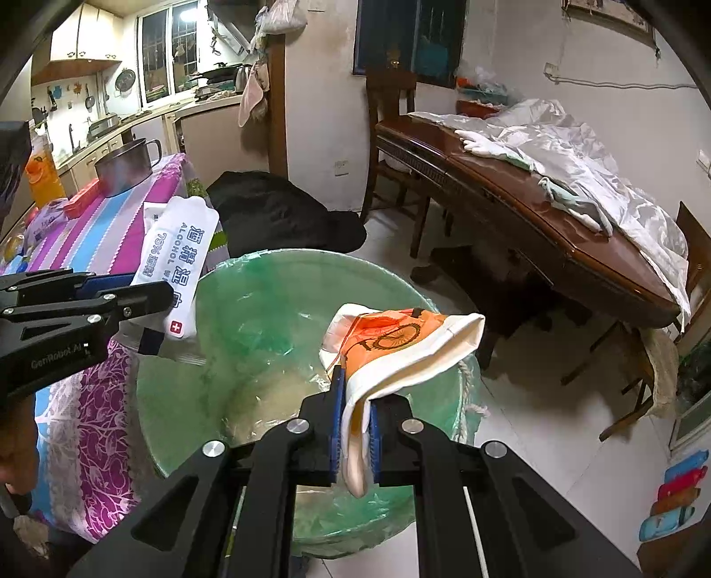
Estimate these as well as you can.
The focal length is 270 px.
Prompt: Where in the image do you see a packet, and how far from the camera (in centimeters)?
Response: (177,266), 15cm

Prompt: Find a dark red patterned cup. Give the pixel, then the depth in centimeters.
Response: I can't tell, because I don't see any dark red patterned cup.

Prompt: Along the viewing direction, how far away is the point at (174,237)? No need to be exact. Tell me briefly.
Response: Somewhere near 15cm.

